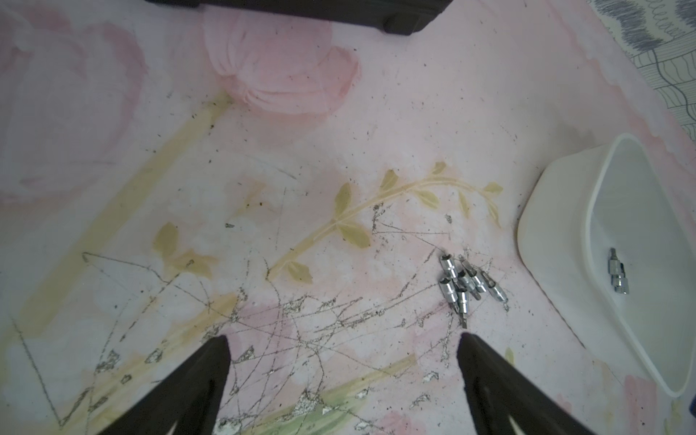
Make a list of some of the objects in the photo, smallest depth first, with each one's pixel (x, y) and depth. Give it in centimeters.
silver metal connector: [448, 289], 21.2 cm
silver metal connector: [447, 261], 21.3 cm
silver metal connector: [462, 303], 21.8 cm
silver metal connector: [464, 281], 21.9 cm
silver metal connector: [472, 271], 22.6 cm
silver metal connector: [499, 294], 23.9 cm

